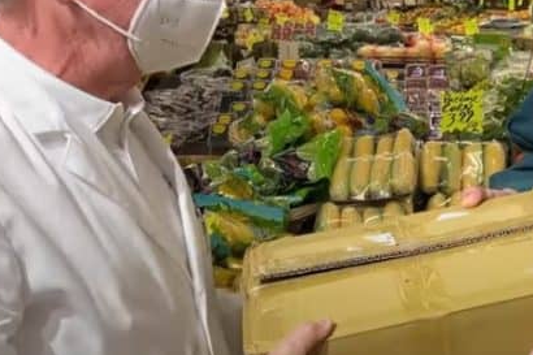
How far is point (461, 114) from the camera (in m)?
3.834
